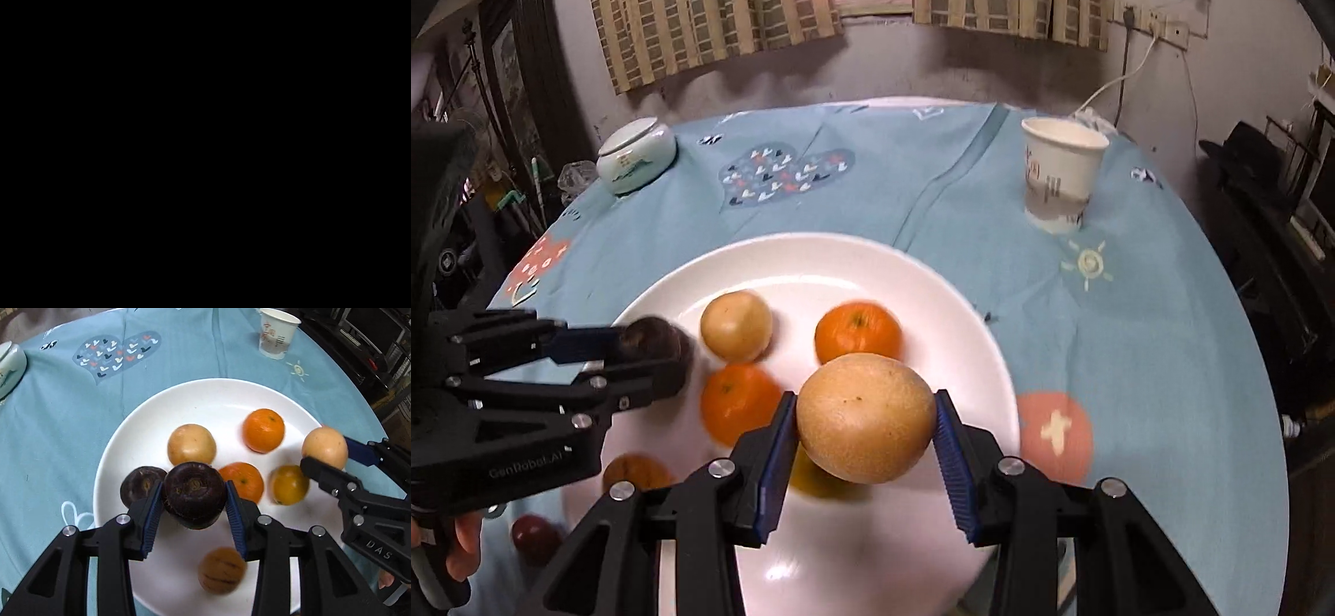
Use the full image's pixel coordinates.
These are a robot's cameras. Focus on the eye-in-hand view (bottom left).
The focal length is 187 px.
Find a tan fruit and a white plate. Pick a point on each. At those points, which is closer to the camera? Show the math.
Tan fruit: at (191, 444), depth ≈ 16.1 cm
White plate: at (208, 402), depth ≈ 21.0 cm
Compare the depths: 16.1 < 21.0
Answer: tan fruit
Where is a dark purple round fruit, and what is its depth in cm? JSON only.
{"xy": [193, 499], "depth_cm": 10.3}
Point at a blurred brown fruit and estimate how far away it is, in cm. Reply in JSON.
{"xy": [221, 570], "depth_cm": 10.2}
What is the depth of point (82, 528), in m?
0.140
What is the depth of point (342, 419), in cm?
22.8
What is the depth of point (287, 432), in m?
0.203
